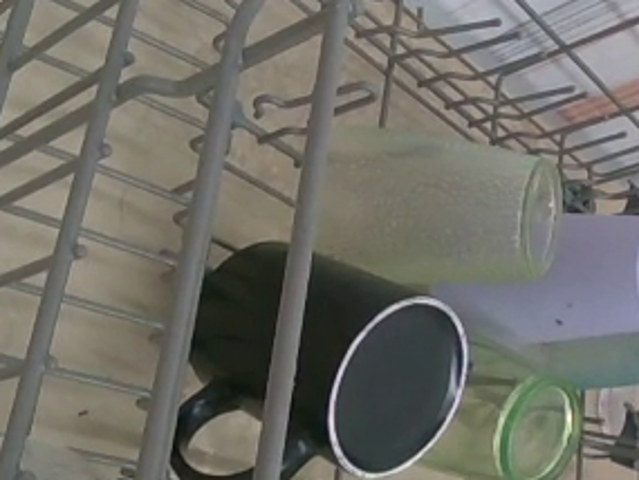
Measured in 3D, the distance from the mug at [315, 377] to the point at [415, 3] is 43.2 cm.
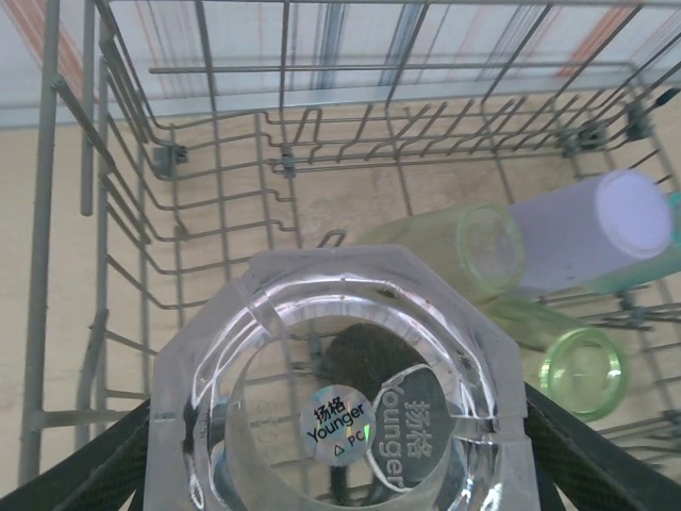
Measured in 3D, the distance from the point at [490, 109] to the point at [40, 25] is 47.4 cm.
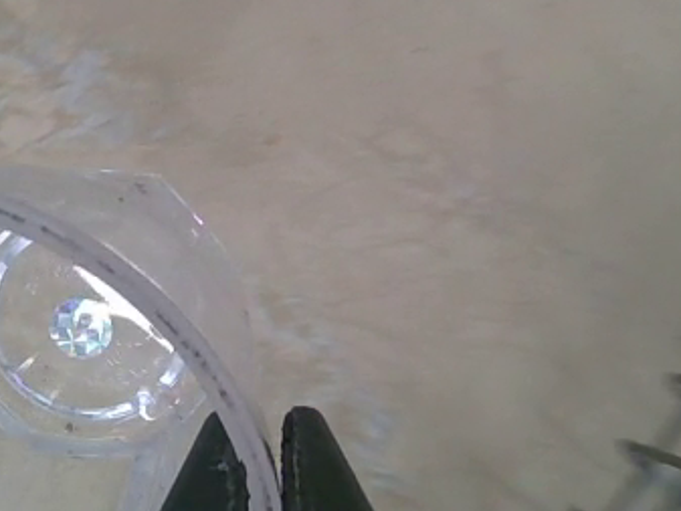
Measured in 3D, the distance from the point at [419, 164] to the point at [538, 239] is 5.7 cm.
